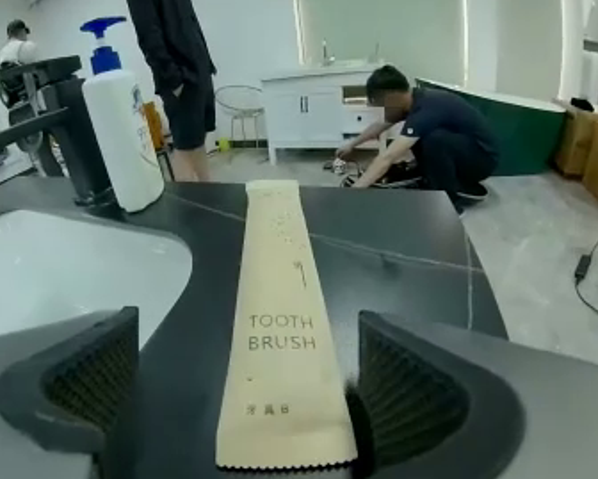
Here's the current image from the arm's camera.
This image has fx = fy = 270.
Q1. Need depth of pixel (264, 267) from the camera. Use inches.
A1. 6.3 inches.

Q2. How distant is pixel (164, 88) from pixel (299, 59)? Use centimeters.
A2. 174.2 centimeters.

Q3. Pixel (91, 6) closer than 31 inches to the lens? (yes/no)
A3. No.

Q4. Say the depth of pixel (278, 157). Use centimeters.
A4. 247.3 centimeters.

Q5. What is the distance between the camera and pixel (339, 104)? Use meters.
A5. 1.939 meters.

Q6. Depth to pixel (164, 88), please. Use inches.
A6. 40.0 inches.

